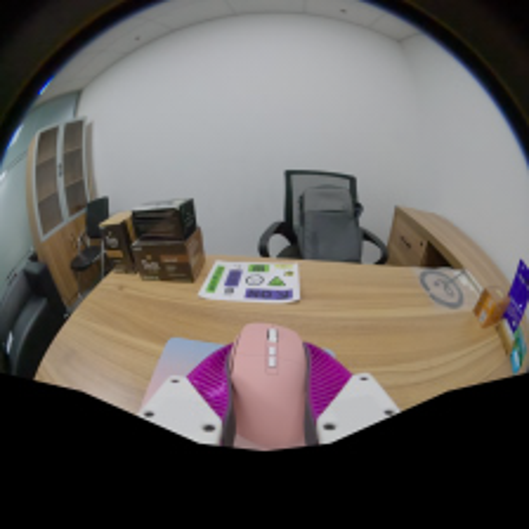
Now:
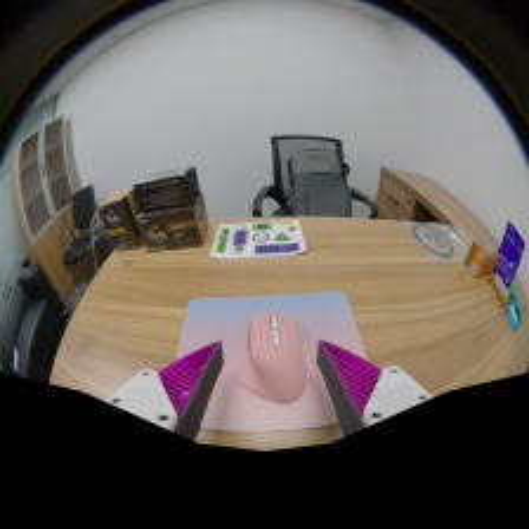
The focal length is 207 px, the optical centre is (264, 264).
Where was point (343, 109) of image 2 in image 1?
[360, 145]
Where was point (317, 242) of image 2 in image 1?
[313, 290]
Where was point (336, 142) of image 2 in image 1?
[350, 180]
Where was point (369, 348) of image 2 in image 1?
hidden
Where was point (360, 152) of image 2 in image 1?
[374, 190]
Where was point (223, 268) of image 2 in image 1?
[209, 309]
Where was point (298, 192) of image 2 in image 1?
[308, 230]
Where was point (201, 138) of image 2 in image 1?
[218, 166]
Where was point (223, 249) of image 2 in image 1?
[213, 288]
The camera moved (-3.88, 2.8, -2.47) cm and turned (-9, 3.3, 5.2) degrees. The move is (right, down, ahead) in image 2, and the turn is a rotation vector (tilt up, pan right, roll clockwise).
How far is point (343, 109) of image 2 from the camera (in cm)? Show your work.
Same point in image 1: (360, 145)
Lens distortion: too large to triangulate
Depth ≈ 114.0 cm
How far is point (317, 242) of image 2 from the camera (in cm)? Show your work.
Same point in image 1: (313, 290)
Lens distortion: small
Corrected for the turn = (313, 290) rotated by (9, -3.3, -5.2) degrees = (301, 253)
Shift in x = 301 - 317 = -16 px
Pixels from centre = 301 - 264 = 37 px
Depth = (focal length * move right - pixels from centre * move ahead) / shift = (207 * (-3.88) - 37 * (-2.47)) / (-16) = (-803.16 - (-91.39)) / (-16) = -711.77 / (-16) = 44.5 cm
